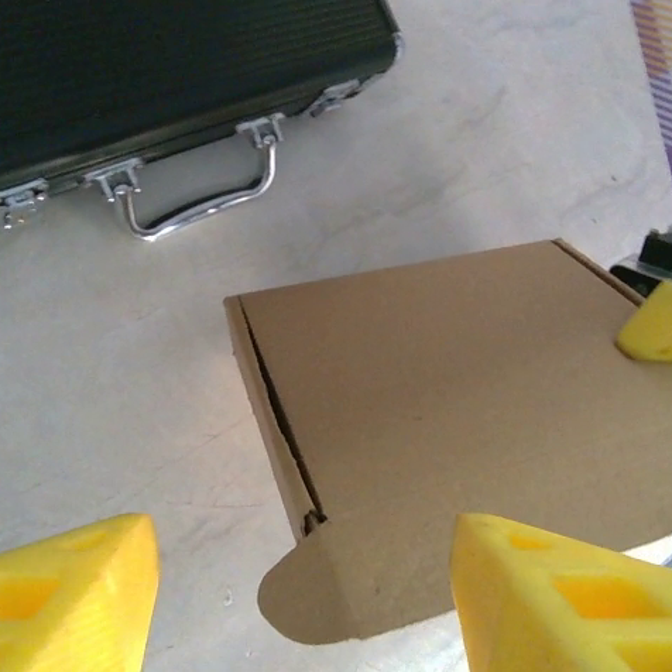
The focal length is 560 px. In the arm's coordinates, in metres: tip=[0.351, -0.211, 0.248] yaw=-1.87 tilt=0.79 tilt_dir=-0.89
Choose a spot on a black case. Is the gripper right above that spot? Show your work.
Black case: at (3, 100)
Where the gripper would land: (88, 472)
Error right in the picture ≈ -0.054 m
Error up in the picture ≈ 0.155 m
Picture right, in the arm's axes = (cos(yaw), sin(yaw)) = (cos(-1.87), sin(-1.87)) = (-0.295, -0.956)
Picture up, in the arm's axes = (-sin(yaw), cos(yaw)) = (0.956, -0.295)
Move = error right × picture right + error up × picture up = -0.054 × (-0.295, -0.956) + 0.155 × (0.956, -0.295) = (0.164, 0.006) m
Target = tip + move = (0.351, -0.211) + (0.164, 0.006) = (0.515, -0.205) m
Length of the move = √(0.164² + 0.006²) = 0.164 m
Lined up (within 0.02 m)? 0.164 ≥ 0.02, so no
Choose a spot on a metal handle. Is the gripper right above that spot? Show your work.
Metal handle: at (119, 184)
Where the gripper would land: (88, 472)
Error right in the picture ≈ 0.000 m
Error up in the picture ≈ 0.145 m
Picture right, in the arm's axes = (cos(yaw), sin(yaw)) = (cos(-1.87), sin(-1.87)) = (-0.295, -0.956)
Picture up, in the arm's axes = (-sin(yaw), cos(yaw)) = (0.956, -0.295)
Move = error right × picture right + error up × picture up = 0.000 × (-0.295, -0.956) + 0.145 × (0.956, -0.295) = (0.139, -0.043) m
Target = tip + move = (0.351, -0.211) + (0.139, -0.043) = (0.490, -0.254) m
Length of the move = √(0.139² + (-0.043)²) = 0.145 m
Lined up (within 0.02 m)? 0.145 ≥ 0.02, so no
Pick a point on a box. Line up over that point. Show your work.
Box: at (424, 393)
Where the gripper would land: (88, 472)
Error right in the picture ≈ 0.109 m
Error up in the picture ≈ 0.036 m
Picture right, in the arm's axes = (cos(yaw), sin(yaw)) = (cos(-1.87), sin(-1.87)) = (-0.295, -0.956)
Picture up, in the arm's axes = (-sin(yaw), cos(yaw)) = (0.956, -0.295)
Move = error right × picture right + error up × picture up = 0.109 × (-0.295, -0.956) + 0.036 × (0.956, -0.295) = (0.002, -0.115) m
Target = tip + move = (0.351, -0.211) + (0.002, -0.115) = (0.353, -0.326) m
Length of the move = √(0.002² + (-0.115)²) = 0.115 m
Lined up before moving (within 0.02 m)? 0.115 ≥ 0.02, so no
